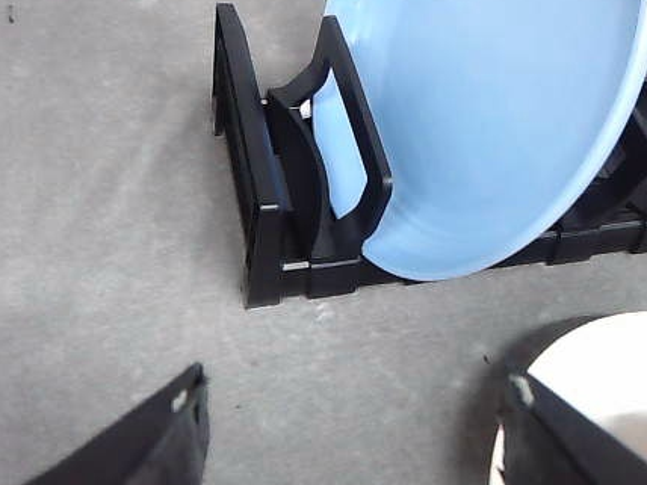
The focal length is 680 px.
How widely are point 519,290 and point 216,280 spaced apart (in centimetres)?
15.4

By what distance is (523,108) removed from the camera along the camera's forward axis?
27.2cm

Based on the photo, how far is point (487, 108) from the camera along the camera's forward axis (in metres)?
0.291

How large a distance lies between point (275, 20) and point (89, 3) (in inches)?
4.36

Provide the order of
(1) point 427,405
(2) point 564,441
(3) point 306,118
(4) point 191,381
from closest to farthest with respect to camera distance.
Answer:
1. (2) point 564,441
2. (4) point 191,381
3. (1) point 427,405
4. (3) point 306,118

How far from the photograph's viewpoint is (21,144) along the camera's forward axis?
35.4cm

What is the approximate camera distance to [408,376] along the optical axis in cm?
31.8

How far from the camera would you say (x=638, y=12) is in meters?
0.217

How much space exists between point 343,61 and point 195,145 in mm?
97

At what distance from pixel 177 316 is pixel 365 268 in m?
0.088

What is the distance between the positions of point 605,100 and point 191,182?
210 millimetres

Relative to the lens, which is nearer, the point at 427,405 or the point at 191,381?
the point at 191,381

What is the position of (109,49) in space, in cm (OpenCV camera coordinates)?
(-12.3, -11.1, 39.8)

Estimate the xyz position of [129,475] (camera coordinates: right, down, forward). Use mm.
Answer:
(-24, 29, 90)

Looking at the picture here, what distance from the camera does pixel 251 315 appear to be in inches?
12.71

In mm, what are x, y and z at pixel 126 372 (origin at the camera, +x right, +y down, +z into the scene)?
(-84, 55, 299)

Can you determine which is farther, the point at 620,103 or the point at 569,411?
the point at 620,103

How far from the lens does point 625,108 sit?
0.220 m

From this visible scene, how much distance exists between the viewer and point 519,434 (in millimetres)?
110

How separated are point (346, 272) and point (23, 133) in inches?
7.14

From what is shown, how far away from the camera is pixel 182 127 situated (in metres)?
0.375

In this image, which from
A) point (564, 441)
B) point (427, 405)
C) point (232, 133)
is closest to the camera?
point (564, 441)

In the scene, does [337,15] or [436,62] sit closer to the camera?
[436,62]
